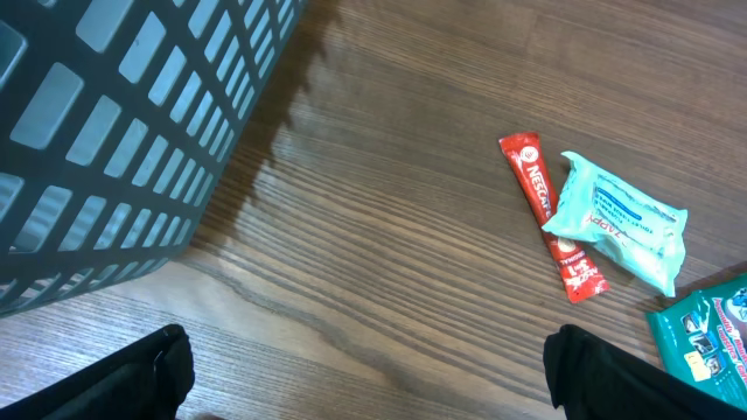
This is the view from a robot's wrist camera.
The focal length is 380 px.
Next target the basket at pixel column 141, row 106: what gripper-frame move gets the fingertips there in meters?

Left by 0.105 m, up by 0.040 m and forward by 0.101 m.

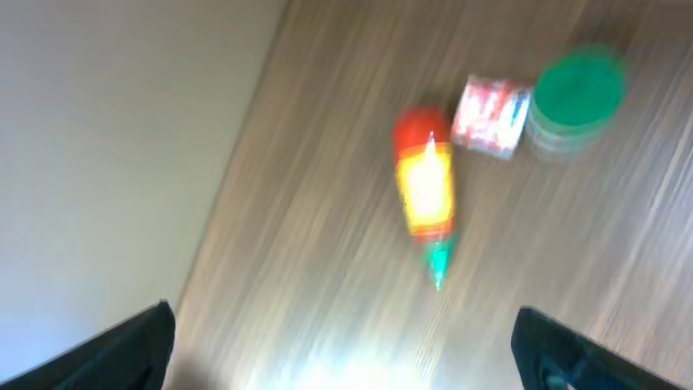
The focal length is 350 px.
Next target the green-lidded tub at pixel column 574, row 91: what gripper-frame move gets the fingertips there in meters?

Right by 0.197 m, up by 0.027 m and forward by 0.238 m.

